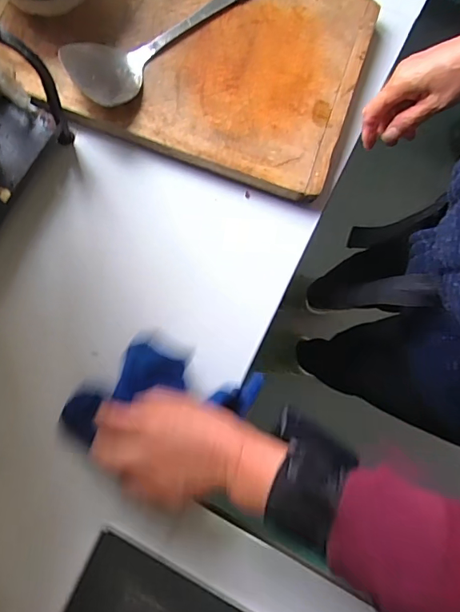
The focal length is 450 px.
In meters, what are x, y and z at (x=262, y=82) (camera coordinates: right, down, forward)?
(0.032, -0.275, 0.531)

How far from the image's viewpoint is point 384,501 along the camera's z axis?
38.2 cm

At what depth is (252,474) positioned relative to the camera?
39.2 cm

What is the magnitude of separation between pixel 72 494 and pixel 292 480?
0.817ft

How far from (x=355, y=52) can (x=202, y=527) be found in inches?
22.69

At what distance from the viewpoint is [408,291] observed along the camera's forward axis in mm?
468

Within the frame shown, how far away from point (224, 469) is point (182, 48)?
0.464 m

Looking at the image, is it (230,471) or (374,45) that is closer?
(230,471)

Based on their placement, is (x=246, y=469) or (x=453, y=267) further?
(x=246, y=469)

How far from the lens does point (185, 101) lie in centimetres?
50.9

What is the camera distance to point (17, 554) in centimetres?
45.9

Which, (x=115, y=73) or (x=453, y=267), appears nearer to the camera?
(x=453, y=267)

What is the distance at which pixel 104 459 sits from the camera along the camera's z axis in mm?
409

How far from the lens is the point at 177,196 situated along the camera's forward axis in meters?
0.532

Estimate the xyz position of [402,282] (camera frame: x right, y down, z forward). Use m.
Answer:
(0.153, -0.030, 0.482)

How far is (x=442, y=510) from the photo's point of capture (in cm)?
38.6

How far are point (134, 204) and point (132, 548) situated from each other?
361 millimetres

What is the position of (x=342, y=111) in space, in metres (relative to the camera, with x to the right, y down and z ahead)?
(0.123, -0.237, 0.547)

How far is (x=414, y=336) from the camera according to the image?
542mm

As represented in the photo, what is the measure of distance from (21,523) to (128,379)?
0.649 feet

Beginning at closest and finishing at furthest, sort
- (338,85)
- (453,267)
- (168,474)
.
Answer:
(453,267), (168,474), (338,85)

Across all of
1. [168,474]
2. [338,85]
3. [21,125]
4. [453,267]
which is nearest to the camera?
[453,267]

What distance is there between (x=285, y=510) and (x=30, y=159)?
1.406ft
